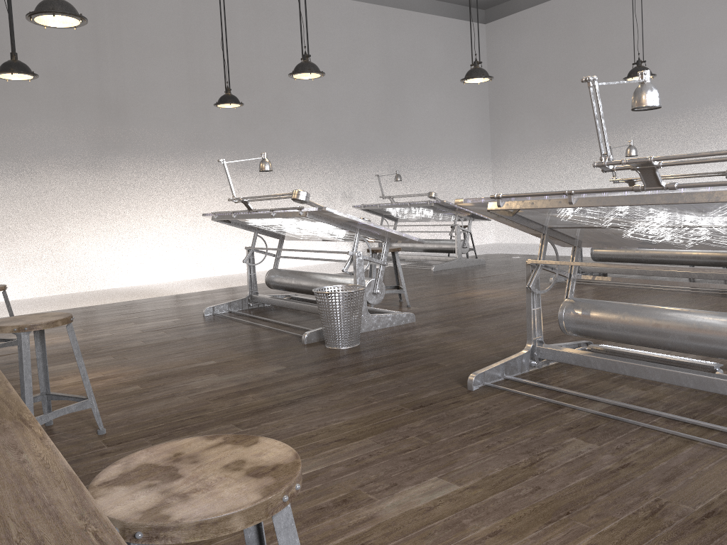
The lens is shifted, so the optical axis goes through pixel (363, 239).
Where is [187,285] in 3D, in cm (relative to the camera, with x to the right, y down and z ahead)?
(-228, 60, 814)

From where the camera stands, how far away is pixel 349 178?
10572 millimetres

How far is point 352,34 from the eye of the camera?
10.6m

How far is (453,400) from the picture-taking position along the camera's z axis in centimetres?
285

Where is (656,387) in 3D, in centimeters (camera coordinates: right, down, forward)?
(134, 68, 289)

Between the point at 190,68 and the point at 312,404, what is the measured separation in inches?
281

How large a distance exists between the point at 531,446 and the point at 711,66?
8.80 m

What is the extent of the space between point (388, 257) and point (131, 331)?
513cm

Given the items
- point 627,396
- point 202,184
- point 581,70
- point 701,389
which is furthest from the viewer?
point 581,70

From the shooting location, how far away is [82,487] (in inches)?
22.8

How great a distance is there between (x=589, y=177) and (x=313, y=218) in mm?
7882

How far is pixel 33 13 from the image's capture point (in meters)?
3.35

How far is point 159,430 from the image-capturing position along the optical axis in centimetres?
267

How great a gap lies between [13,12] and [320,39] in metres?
4.41

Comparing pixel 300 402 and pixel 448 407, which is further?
pixel 300 402

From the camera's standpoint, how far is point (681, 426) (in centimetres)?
238

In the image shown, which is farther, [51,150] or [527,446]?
[51,150]

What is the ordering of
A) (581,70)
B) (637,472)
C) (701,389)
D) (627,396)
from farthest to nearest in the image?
(581,70)
(627,396)
(701,389)
(637,472)

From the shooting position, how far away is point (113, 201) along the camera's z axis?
27.2 feet

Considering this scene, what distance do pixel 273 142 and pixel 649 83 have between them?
770 centimetres

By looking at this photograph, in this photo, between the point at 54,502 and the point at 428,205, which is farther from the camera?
the point at 428,205

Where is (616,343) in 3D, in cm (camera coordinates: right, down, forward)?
(150, 62, 374)

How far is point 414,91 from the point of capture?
37.4 ft
